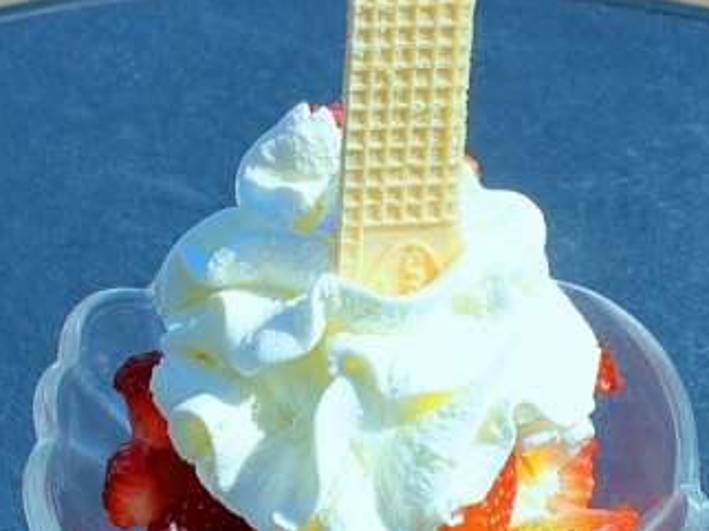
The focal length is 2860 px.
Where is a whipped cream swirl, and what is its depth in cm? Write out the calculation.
Location: (360, 364)
Edge pixels: (161, 316), (588, 417)
Size in pixels = √((588 - 161)² + (417 - 316)²) = 439 px
True size ≈ 7.2 cm
Depth = focal length · true size / size in pixels = 2860 · 7.2 / 439 = 46.9 cm
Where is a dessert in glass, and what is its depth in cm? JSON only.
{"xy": [360, 516], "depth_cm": 45.9}
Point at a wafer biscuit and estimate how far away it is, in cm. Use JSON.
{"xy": [404, 100], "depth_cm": 45.0}
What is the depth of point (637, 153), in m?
0.677
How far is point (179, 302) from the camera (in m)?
0.488
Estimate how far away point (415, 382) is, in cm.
46.2
